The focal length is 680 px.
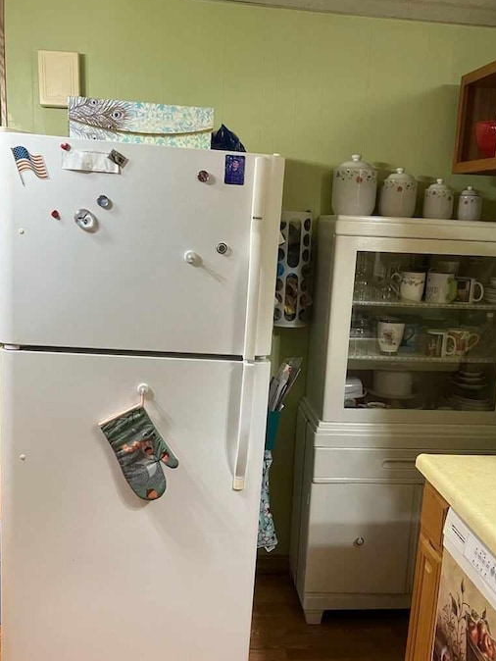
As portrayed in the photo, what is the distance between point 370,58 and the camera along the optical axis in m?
2.54

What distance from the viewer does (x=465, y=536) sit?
1.50 metres

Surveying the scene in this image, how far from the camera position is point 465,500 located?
1.51m

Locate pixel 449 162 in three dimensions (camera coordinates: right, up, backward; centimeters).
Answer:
(77, 64, -264)

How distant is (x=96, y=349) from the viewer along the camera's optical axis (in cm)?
187

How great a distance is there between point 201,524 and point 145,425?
0.34 meters

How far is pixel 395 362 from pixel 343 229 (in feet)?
1.82

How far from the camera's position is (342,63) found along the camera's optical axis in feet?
8.33

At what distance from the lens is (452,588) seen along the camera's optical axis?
61.3 inches

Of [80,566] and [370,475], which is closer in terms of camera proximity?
[80,566]

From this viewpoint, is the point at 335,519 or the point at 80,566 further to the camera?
the point at 335,519

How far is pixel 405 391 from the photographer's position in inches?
101

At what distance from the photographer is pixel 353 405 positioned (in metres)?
2.50

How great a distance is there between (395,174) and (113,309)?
1.22 meters

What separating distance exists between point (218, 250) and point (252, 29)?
1.09m

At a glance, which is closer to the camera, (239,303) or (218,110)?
(239,303)

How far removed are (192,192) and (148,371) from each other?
488mm

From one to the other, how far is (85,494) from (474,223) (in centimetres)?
156

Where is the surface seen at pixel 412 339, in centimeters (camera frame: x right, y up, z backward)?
(61, -4, -253)

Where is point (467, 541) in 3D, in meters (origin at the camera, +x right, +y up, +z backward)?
(0.49, -0.47, -1.49)

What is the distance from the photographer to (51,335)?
6.01 ft
